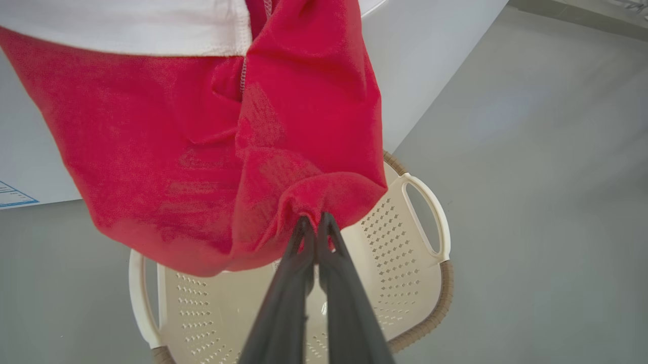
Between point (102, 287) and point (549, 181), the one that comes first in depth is point (102, 287).
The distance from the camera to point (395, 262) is 30.2 cm.
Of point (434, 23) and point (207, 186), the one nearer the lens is point (207, 186).
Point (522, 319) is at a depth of 37.4 cm.
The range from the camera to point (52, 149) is 21.4 cm.
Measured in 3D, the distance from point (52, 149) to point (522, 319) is 63.1 cm.
